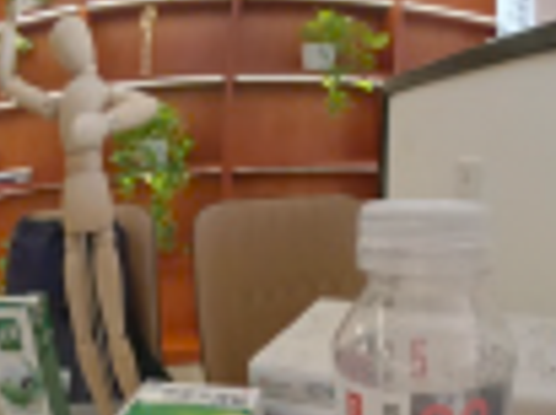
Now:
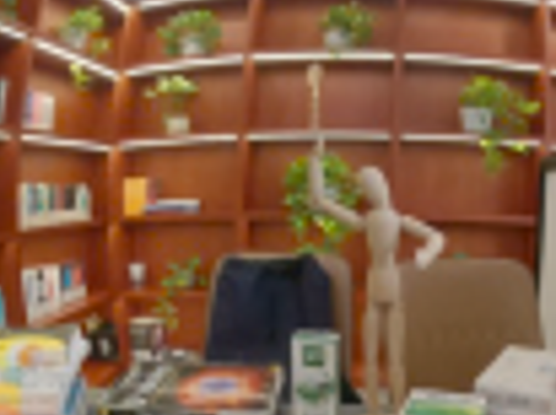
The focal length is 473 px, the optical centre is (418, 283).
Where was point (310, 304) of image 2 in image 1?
hidden
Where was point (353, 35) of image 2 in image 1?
out of view
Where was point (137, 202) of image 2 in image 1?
out of view
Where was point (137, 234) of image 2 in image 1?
out of view
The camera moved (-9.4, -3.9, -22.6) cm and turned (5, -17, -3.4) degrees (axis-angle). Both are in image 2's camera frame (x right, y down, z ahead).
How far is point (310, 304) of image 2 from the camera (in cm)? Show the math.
In image 1: hidden, so can't triangulate
Depth by eye ≈ 106.8 cm
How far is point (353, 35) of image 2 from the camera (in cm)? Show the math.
In image 1: out of view, so can't triangulate
Depth by eye ≈ 222.2 cm
